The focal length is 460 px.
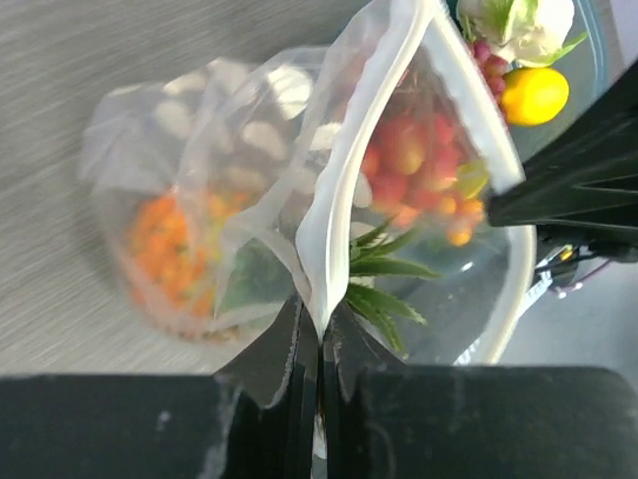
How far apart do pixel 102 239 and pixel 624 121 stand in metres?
0.332

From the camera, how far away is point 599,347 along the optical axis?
0.682 meters

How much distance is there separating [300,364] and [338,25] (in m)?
0.410

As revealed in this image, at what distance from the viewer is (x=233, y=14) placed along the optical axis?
1.255ft

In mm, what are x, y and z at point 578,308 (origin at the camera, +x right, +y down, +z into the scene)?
(371, 99, 649)

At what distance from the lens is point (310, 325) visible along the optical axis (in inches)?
4.59

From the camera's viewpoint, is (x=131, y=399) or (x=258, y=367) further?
(x=258, y=367)

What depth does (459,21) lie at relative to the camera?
0.477m

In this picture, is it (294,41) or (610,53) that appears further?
(610,53)

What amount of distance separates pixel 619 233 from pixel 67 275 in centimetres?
52.4

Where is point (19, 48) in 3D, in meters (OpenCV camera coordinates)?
(-0.204, -0.130, 0.314)

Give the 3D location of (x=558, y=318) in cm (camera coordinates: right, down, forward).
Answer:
(33.1, 10.9, 62.8)

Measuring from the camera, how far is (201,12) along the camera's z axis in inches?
14.57

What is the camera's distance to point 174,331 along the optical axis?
1.228ft

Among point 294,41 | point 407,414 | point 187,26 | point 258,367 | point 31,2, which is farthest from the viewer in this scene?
point 294,41

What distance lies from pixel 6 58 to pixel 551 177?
344 millimetres

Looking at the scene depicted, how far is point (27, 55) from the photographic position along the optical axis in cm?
31.7

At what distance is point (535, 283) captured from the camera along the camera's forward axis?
0.598m

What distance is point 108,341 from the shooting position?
14.01 inches

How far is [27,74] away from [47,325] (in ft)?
0.578

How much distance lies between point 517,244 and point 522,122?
0.346 m

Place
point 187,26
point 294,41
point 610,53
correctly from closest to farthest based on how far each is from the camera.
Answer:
point 187,26 → point 294,41 → point 610,53

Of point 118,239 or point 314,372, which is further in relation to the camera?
point 118,239
